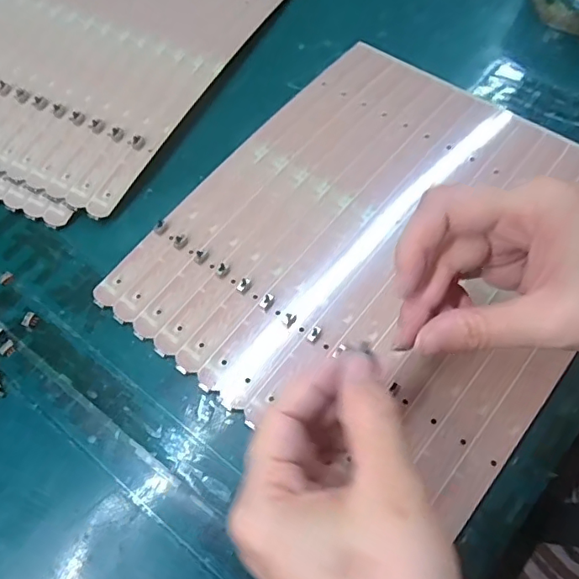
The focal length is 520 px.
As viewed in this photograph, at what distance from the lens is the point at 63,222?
1.109 feet

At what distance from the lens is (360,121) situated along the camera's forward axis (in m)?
0.386

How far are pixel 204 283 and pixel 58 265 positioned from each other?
98 mm

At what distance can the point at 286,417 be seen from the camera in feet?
0.640

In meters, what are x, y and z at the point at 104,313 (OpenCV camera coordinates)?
(-0.113, 0.015, 0.309)

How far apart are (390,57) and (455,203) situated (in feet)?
0.823

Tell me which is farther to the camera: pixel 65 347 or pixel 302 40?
pixel 302 40

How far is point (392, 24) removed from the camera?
448mm

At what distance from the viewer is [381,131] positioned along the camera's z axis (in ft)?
1.252

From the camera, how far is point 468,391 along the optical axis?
28.2 cm

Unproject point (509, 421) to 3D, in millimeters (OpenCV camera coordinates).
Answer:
(114, 70, 275)

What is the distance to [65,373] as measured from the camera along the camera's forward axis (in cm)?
28.9

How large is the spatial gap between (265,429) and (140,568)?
116mm

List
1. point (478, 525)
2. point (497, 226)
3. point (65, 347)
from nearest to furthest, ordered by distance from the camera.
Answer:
point (497, 226) < point (478, 525) < point (65, 347)

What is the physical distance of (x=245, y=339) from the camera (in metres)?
0.299

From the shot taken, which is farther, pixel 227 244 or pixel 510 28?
pixel 510 28

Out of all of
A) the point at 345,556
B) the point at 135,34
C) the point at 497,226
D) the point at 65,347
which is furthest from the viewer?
the point at 135,34

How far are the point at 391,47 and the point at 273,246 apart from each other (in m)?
0.209

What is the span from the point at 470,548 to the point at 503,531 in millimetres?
20

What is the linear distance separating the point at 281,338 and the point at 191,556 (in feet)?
0.414

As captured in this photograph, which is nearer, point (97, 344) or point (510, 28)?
point (97, 344)

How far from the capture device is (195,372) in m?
0.290

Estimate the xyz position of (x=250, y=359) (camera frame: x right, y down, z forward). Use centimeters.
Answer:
(-2.3, 4.1, 29.3)
